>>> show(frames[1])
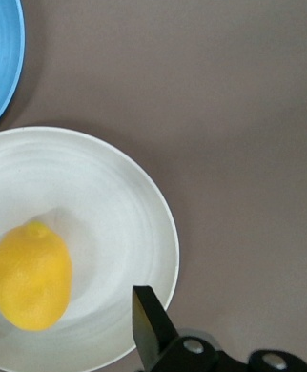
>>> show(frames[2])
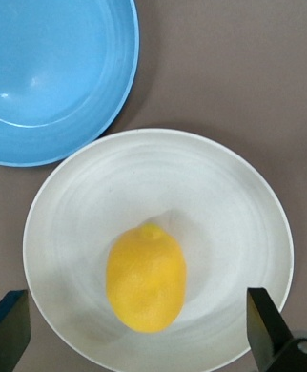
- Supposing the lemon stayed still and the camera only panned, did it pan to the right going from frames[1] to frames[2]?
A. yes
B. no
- B
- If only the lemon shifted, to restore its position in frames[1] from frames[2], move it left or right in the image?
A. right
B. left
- B
